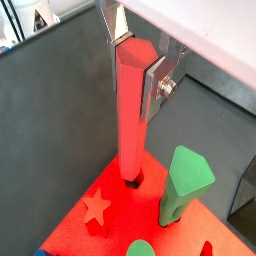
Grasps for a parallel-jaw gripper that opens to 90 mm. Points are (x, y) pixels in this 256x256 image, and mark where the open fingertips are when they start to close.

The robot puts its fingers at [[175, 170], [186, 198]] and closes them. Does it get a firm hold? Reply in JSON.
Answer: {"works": false, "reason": "too_narrow"}

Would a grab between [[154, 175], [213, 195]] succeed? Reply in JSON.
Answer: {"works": true}

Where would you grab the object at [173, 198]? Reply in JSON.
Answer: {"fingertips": [[158, 164], [210, 210]]}

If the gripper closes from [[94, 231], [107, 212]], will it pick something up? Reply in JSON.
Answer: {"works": false, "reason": "too_narrow"}

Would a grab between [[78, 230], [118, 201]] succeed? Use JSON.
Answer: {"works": true}

